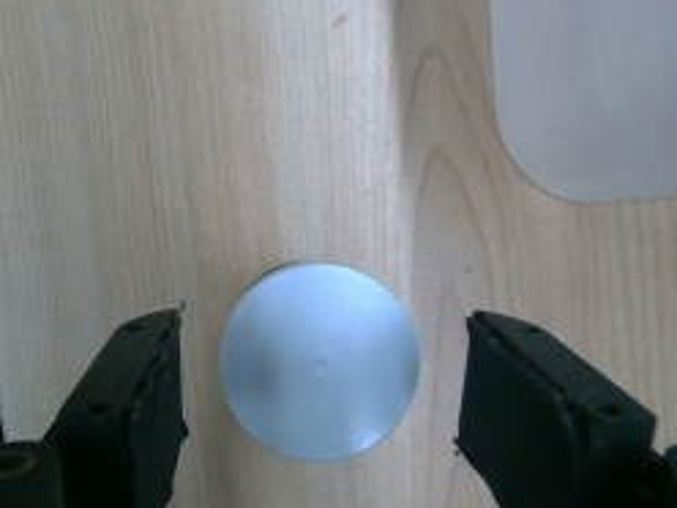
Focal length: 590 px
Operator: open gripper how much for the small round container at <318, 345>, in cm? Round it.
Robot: 4 cm
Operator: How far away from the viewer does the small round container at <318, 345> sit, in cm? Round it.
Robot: 11 cm
